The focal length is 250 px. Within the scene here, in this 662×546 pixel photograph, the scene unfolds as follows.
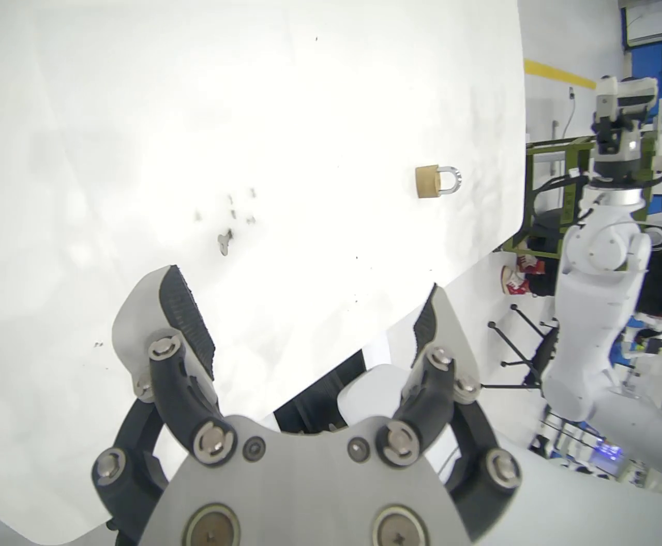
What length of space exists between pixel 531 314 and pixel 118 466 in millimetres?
3580

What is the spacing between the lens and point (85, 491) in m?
0.217

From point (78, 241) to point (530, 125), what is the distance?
2740 millimetres

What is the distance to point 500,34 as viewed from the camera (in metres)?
0.401

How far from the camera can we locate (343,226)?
1.021 ft

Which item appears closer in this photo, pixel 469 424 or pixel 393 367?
pixel 469 424

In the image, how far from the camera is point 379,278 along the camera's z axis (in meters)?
0.367

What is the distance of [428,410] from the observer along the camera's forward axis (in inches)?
2.74

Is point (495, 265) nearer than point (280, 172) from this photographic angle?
No

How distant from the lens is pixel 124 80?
0.172 metres

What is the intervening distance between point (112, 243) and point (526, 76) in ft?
8.819

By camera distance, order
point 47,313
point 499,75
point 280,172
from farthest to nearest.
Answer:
1. point 499,75
2. point 280,172
3. point 47,313

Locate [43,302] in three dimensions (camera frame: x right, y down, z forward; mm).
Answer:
(-208, 21, 176)

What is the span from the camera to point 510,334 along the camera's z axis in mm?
2440

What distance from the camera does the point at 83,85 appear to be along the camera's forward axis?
0.160 m

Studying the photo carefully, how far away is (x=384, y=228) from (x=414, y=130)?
144 mm

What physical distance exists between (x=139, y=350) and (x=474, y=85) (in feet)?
1.859

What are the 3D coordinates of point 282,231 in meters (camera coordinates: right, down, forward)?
(-0.034, -0.048, 0.269)

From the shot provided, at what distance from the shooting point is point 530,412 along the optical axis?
3.461 meters

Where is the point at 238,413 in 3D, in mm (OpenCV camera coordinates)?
(-88, 164, 290)

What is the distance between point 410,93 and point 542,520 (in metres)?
0.523

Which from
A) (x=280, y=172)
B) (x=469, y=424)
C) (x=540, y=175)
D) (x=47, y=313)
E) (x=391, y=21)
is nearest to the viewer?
(x=469, y=424)

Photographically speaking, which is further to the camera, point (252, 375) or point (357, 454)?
point (252, 375)
